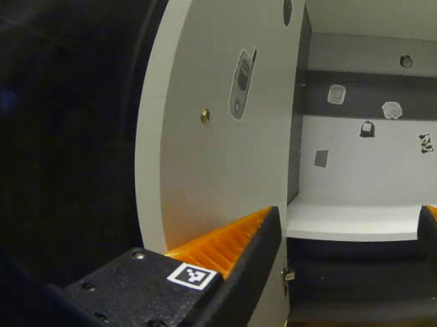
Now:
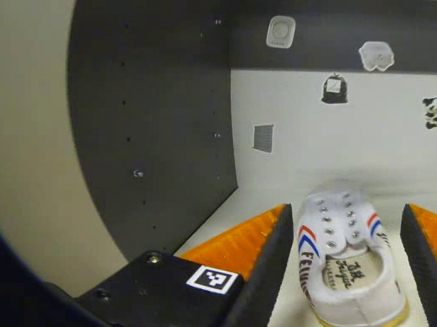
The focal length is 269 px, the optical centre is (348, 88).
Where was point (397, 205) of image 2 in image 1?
[412, 206]
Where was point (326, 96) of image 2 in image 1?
[362, 133]
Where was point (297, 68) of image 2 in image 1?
[344, 116]
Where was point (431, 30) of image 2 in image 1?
[423, 94]
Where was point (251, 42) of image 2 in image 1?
[318, 99]
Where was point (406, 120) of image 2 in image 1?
[409, 148]
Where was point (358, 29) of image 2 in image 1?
[381, 94]
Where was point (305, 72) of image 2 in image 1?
[349, 119]
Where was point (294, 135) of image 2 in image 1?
[341, 157]
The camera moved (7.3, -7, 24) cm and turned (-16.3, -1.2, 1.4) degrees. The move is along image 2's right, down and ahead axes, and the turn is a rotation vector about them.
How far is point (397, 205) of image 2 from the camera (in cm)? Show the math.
Same point in image 1: (412, 206)
Lens distortion: too large to triangulate
Depth ≈ 34.8 cm
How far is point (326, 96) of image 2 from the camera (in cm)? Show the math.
Same point in image 1: (362, 133)
Lens distortion: too large to triangulate
Depth ≈ 36.0 cm
